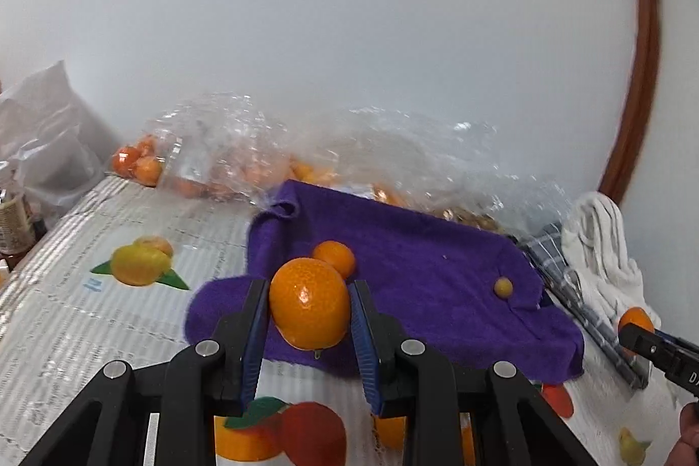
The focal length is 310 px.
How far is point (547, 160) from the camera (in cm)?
47.8
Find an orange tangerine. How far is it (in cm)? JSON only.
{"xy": [309, 303], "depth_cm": 10.0}
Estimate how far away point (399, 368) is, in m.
0.073
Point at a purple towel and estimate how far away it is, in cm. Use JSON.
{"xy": [420, 278], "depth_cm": 31.0}
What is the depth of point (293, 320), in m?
0.100
